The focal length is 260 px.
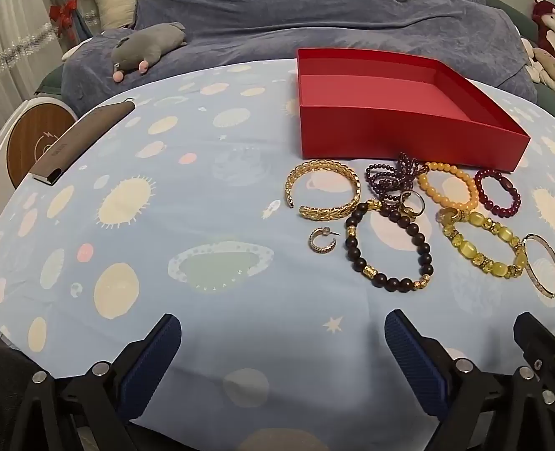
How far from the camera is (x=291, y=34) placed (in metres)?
0.810

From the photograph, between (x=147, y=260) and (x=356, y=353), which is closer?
(x=356, y=353)

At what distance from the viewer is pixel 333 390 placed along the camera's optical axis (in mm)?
106

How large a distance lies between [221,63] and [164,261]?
886 mm

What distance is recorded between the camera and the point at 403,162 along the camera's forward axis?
0.632ft

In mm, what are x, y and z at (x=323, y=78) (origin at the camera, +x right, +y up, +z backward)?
(70, 227, -341)

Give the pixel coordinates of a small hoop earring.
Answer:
[322,240]

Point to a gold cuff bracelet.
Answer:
(324,189)

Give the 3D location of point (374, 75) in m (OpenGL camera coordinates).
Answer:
(0.153, 0.243, -0.339)

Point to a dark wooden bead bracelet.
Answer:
[388, 248]

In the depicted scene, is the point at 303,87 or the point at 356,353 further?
the point at 303,87

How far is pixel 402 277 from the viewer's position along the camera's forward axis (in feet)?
0.454

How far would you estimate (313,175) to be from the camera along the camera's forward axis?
0.202 m

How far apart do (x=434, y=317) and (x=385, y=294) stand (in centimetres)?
3.4

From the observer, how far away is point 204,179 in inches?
8.53

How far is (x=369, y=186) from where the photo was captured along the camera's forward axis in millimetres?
188

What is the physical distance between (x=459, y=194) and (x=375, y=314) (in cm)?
13.7

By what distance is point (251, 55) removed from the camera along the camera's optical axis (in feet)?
2.525

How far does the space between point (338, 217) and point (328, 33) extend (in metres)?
0.991

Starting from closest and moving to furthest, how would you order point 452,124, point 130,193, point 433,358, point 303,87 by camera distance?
point 433,358 < point 452,124 < point 130,193 < point 303,87
